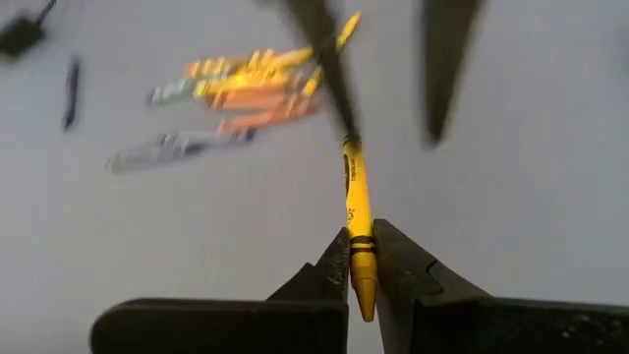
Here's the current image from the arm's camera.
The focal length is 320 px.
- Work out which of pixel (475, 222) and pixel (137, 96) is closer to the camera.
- pixel (475, 222)
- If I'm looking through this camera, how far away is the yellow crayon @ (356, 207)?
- 4.1 in
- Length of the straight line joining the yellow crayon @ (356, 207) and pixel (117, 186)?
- 10.2 in
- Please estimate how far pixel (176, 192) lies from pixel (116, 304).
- 3.8 in
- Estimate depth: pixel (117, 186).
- 11.0 in
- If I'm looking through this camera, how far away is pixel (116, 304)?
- 9.5 in
